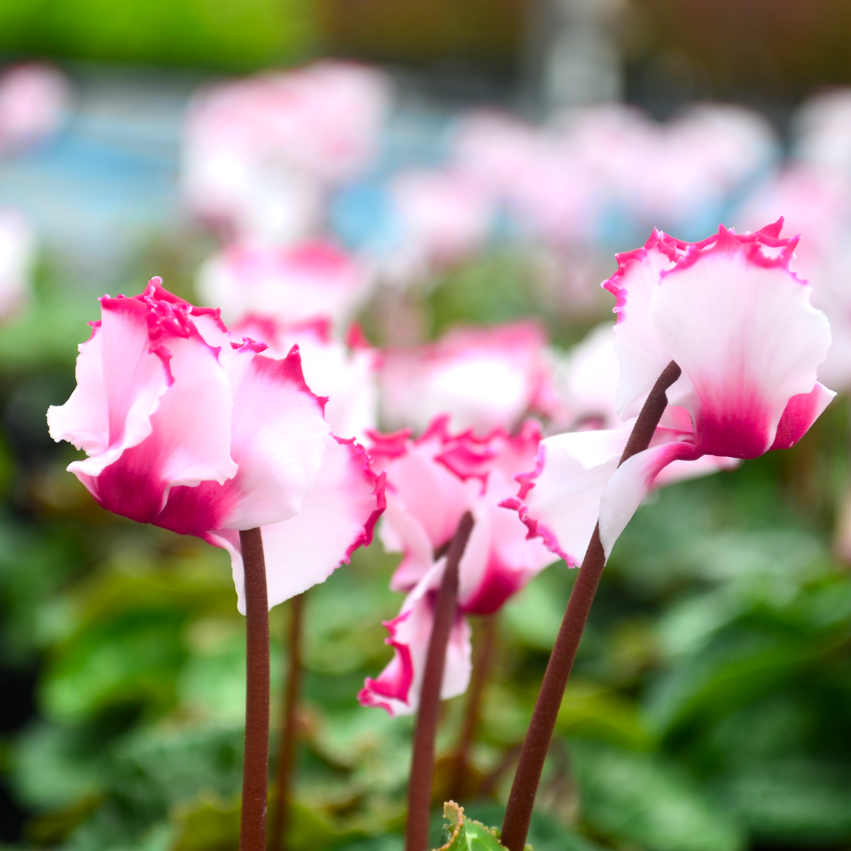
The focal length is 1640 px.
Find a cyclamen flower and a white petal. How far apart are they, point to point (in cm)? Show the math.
Cyclamen flower: at (717, 362), depth ≈ 28.3 cm
White petal: at (737, 347), depth ≈ 28.1 cm
Offset in the image plane ≈ 0.4 cm
Depth offset = 28.3 − 28.1 = 0.2 cm
Total distance = √(offset in the image plane² + depth offset²) = √(0.4² + 0.2²) = 0.4 cm
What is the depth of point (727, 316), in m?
0.28
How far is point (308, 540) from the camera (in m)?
0.31
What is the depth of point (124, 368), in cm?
28.7
